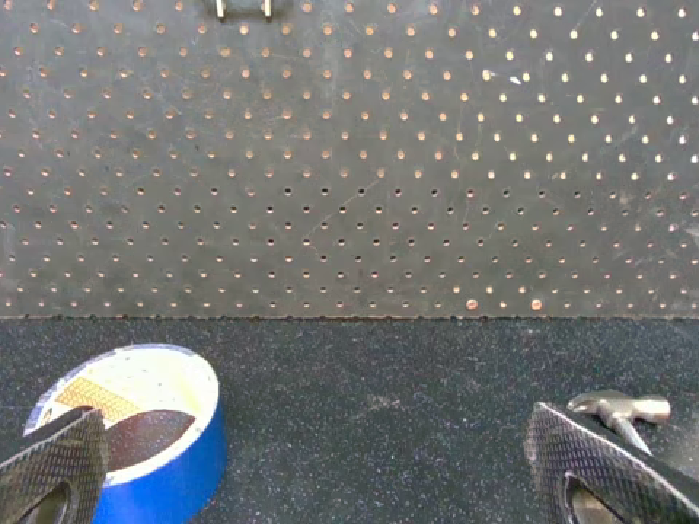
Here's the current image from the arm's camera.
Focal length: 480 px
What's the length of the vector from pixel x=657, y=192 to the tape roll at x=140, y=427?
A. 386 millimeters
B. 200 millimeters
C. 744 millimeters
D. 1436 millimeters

A. 386 millimeters

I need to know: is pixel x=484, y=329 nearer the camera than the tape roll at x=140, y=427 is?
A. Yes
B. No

B. No

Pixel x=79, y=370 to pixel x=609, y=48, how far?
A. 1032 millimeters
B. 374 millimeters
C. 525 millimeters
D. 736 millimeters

B. 374 millimeters

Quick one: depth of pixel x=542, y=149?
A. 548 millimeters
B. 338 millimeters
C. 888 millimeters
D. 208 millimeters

B. 338 millimeters

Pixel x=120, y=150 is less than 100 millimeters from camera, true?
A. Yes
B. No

B. No

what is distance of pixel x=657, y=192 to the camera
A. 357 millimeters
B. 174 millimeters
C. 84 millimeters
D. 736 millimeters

A. 357 millimeters

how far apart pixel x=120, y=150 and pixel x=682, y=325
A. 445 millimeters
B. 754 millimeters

A. 445 millimeters

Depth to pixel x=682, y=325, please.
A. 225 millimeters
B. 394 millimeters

B. 394 millimeters

